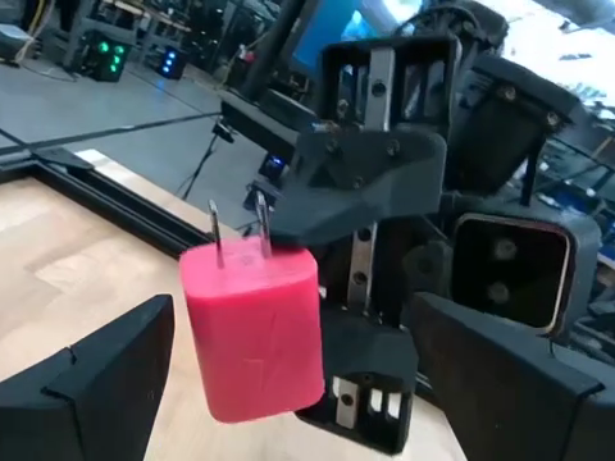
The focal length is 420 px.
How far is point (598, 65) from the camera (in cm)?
378.7
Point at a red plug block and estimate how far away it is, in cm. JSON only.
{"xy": [251, 325], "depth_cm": 9.9}
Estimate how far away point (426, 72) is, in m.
0.170
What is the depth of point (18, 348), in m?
0.305
